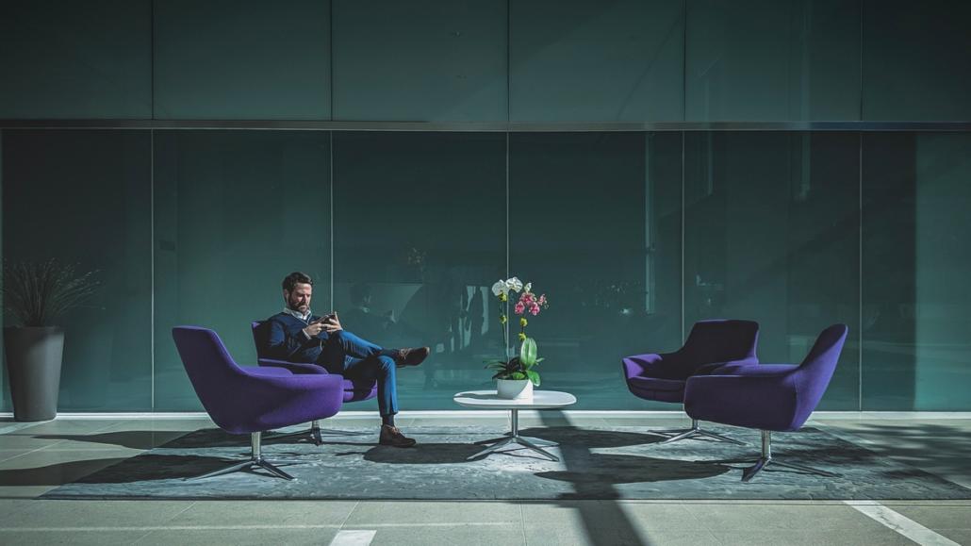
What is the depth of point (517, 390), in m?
4.711
